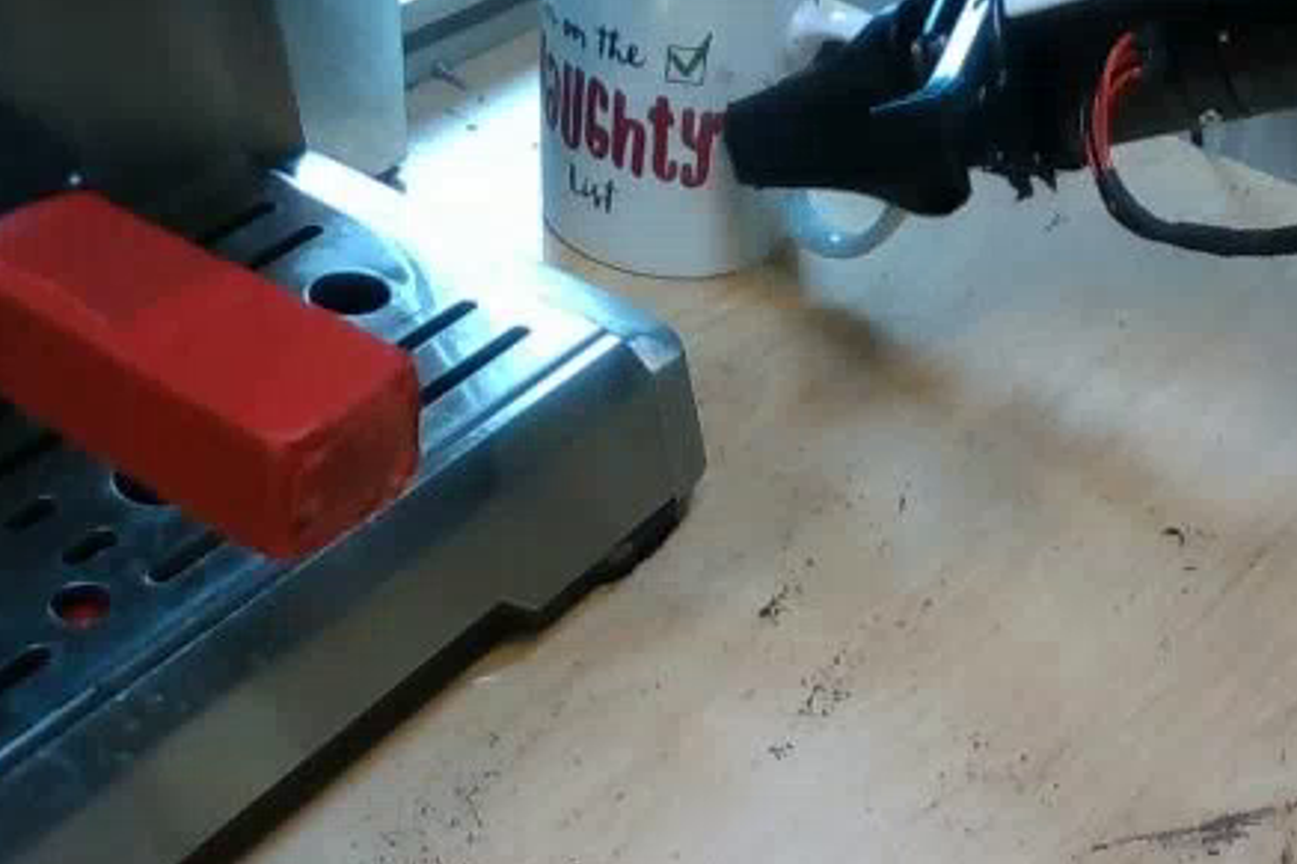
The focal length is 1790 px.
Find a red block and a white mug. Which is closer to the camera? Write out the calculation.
Red block: at (164, 357), depth ≈ 17.4 cm
White mug: at (681, 7), depth ≈ 49.6 cm
Compare the depths: 17.4 < 49.6
Closer: red block
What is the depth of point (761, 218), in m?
0.557
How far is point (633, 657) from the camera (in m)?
0.430
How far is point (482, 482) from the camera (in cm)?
38.9
